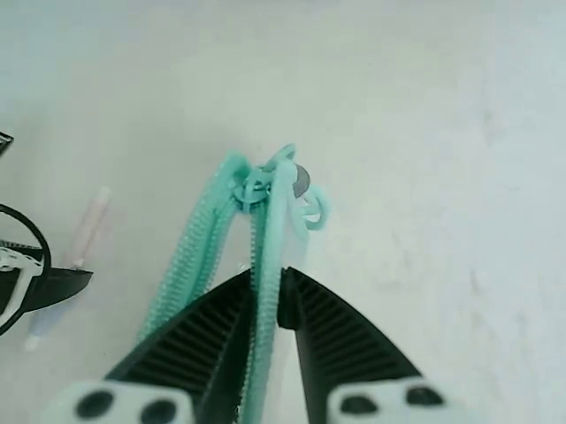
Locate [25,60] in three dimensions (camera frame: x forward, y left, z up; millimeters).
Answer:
(364, 243, 139)

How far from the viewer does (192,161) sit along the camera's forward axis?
0.34 m

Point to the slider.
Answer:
(252, 188)

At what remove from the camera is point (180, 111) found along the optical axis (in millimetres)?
344

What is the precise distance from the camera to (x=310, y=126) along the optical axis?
33.0cm

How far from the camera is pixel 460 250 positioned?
30.0cm

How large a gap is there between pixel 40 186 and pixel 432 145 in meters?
0.33

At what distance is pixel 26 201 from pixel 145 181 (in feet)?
0.35

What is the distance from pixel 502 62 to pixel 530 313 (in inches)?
7.75

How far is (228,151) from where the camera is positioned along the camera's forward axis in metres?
0.34

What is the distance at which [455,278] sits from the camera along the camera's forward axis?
0.975 feet

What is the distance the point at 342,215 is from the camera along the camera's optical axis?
0.31m

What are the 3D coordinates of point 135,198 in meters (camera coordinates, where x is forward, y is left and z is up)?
(0.332, 0.129, 0.012)

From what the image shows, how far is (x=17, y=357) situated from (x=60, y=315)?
0.162 ft

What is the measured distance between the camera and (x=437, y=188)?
31.0cm
